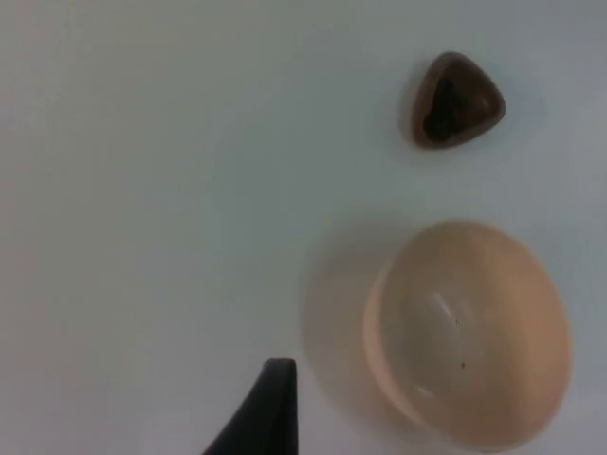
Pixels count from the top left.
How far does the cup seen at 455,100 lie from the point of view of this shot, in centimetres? Approximately 47.9 cm.
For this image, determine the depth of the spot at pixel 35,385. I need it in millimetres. Somewhere near 325 mm.
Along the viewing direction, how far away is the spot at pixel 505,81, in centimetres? Close to 53.8 cm.
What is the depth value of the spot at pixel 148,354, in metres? Estimated at 0.352 m.
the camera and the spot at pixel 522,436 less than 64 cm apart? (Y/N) Y
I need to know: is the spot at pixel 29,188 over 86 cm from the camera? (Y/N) N
